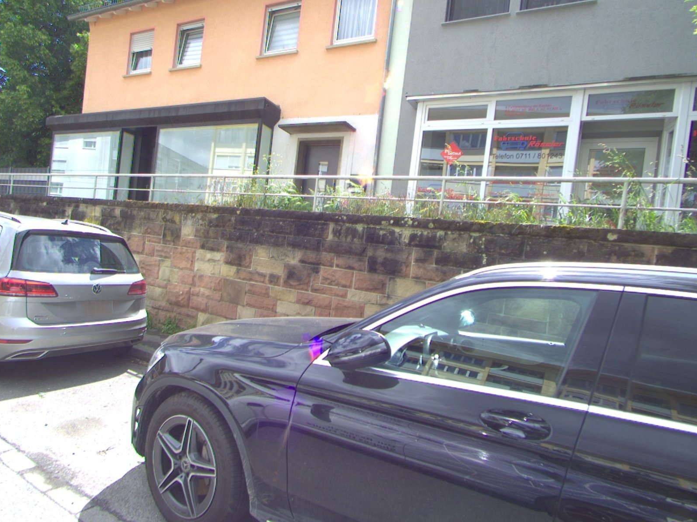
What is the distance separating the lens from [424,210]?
4816 mm

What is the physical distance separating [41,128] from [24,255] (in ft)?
51.4

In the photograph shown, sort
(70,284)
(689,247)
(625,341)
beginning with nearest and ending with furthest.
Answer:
1. (625,341)
2. (689,247)
3. (70,284)

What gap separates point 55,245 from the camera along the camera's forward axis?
13.6 ft

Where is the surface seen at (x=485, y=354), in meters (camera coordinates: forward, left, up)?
(3.12, -0.98, -0.65)

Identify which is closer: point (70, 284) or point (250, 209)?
point (70, 284)

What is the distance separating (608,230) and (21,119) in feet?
56.1

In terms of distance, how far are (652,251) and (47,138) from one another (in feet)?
62.7

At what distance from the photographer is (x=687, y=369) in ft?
4.87

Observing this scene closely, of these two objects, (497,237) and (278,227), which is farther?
(278,227)

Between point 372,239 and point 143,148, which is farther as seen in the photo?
point 143,148

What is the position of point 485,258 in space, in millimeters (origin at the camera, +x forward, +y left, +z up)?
(4182, -1299, 20)

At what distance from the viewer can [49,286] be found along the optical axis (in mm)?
3899

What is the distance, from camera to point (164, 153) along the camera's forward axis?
11.2 meters

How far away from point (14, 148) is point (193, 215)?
12.8 metres

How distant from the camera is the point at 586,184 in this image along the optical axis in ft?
13.1

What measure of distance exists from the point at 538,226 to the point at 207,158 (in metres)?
8.97

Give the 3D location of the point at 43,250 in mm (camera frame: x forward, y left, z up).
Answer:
(3922, 2900, 96)

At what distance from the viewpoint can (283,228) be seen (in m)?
5.26

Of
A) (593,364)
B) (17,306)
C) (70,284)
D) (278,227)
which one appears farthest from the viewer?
(278,227)

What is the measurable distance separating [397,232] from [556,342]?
302 centimetres

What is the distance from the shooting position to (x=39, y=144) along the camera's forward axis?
51.9ft

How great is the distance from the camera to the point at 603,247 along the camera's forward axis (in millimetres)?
3763
